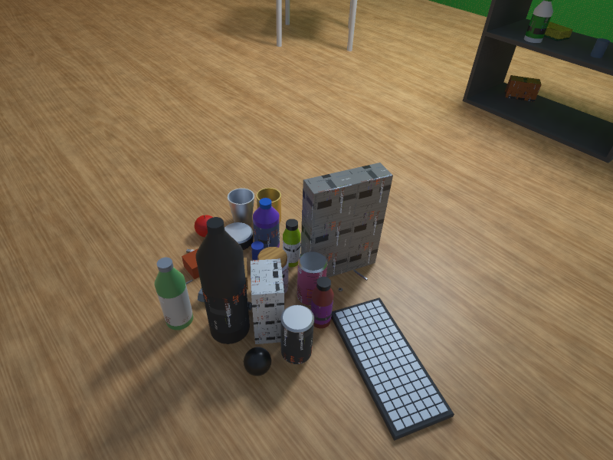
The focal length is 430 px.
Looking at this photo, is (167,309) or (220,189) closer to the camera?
(167,309)

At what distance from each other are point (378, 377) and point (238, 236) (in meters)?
0.505

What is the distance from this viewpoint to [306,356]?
886mm

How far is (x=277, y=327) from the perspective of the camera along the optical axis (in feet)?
2.953

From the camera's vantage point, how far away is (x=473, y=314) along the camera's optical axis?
1012mm

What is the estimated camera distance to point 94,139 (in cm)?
153.5

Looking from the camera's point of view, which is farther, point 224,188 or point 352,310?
point 224,188

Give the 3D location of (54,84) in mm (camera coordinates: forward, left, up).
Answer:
(1861, 1093, 631)

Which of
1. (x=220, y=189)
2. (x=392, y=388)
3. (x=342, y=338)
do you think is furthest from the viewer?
(x=220, y=189)

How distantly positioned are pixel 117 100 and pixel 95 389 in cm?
130.6

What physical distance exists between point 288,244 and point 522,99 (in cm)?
141.6

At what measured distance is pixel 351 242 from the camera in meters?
1.030

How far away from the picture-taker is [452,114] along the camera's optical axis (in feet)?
5.835

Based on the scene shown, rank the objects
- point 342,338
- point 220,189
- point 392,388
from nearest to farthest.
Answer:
point 392,388 → point 342,338 → point 220,189

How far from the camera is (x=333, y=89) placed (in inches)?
75.74

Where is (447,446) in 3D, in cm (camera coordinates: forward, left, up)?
(78.5, -25.8, -39.7)

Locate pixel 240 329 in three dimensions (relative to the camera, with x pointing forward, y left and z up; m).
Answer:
(0.914, 0.140, -0.212)

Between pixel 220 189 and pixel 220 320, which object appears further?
pixel 220 189

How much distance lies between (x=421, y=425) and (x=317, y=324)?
293 mm

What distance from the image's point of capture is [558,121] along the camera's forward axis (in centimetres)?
173.2

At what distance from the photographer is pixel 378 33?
8.293 ft

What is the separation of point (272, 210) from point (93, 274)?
47.2cm

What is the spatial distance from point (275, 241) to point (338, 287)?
20.6cm
